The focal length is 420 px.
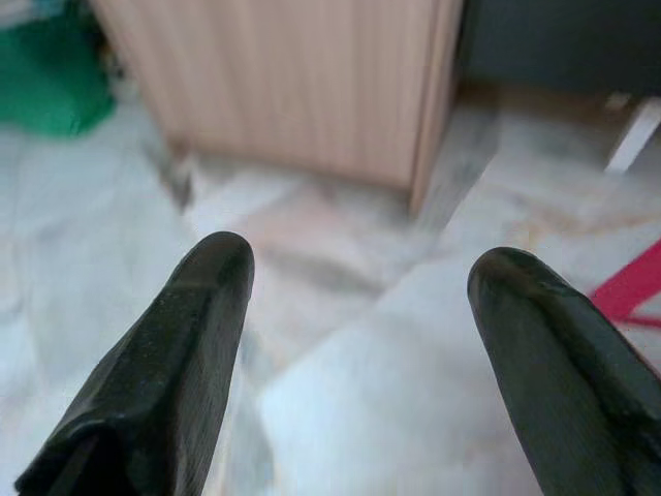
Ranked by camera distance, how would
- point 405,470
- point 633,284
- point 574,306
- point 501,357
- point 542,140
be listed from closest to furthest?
point 574,306 < point 501,357 < point 633,284 < point 405,470 < point 542,140

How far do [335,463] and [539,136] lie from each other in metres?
0.85

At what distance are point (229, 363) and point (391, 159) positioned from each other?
69.2 centimetres

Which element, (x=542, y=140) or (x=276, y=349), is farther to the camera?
(x=542, y=140)

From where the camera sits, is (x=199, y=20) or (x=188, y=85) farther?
(x=188, y=85)

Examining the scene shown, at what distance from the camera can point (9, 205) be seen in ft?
3.03

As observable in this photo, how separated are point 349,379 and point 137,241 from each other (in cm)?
51.2

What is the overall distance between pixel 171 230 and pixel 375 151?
443 mm

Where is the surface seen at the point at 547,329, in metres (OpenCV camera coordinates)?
(0.036, 0.014, 0.070)

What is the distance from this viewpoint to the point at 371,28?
56.6 centimetres

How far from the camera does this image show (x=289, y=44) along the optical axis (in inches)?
24.70

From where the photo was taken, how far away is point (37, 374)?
2.278 feet

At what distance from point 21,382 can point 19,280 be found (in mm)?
224

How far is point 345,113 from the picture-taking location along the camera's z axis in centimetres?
69.6

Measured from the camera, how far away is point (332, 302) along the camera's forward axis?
2.440ft

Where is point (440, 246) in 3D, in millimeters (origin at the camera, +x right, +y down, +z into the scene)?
(206, -1, 811)

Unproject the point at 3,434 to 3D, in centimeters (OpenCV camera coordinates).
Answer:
(-50.1, 28.4, 63.1)

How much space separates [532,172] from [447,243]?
0.944 feet

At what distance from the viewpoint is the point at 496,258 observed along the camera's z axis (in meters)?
0.10

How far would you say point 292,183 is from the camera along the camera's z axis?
0.93 m

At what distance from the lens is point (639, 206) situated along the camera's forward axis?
0.85m

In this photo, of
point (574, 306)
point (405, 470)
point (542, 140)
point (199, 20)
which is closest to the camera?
point (574, 306)

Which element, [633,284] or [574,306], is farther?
[633,284]
